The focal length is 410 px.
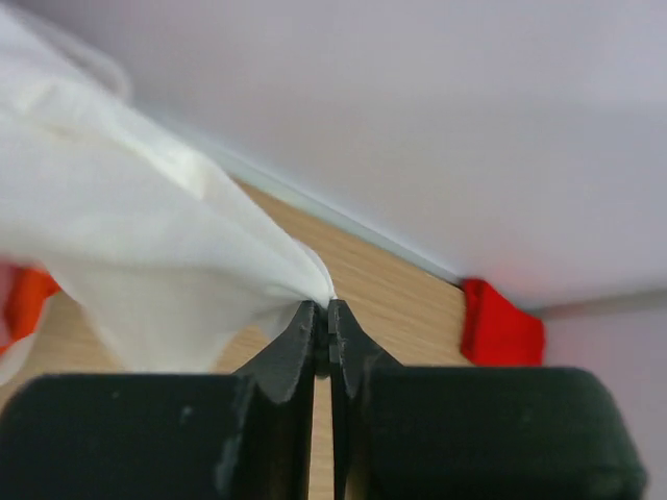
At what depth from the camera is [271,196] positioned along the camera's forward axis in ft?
2.10

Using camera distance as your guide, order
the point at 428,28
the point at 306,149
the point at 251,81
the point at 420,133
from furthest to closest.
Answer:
the point at 306,149
the point at 420,133
the point at 251,81
the point at 428,28

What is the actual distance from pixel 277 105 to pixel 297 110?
25mm

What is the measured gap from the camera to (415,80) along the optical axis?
1.416 ft

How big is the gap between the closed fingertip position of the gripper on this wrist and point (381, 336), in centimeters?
57.3

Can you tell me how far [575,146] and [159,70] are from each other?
1.632 feet

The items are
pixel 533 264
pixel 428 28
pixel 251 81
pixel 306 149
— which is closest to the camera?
pixel 428 28

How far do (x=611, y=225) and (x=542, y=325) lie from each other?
405 millimetres

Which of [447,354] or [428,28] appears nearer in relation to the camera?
[428,28]

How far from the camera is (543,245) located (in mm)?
705

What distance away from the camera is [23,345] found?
329 mm

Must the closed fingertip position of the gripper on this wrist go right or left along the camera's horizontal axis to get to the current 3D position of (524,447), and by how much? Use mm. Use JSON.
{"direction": "right", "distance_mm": 18}

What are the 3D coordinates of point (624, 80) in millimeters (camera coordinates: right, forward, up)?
(282, 392, 167)

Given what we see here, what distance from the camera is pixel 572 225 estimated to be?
0.63m

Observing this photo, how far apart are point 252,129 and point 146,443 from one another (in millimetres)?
554

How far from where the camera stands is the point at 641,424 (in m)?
0.74

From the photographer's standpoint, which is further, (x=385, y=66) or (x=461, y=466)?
(x=385, y=66)

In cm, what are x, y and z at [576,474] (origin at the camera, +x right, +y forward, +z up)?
(1.8, 2.9, -1.6)

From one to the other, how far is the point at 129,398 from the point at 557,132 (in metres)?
0.53

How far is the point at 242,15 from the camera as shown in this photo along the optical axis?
392 mm

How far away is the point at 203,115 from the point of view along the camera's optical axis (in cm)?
53.3

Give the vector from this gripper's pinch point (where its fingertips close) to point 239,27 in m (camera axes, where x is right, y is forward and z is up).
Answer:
(-0.092, 0.256, 0.243)

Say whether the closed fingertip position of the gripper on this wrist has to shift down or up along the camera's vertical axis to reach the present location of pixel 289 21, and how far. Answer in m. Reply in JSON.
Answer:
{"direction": "up", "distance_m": 0.241}

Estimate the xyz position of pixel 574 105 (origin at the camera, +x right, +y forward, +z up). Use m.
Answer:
(0.254, 0.428, 0.155)

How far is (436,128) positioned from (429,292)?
1.284 feet

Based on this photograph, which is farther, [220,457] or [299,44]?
[299,44]

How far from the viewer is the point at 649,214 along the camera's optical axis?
22.66 inches
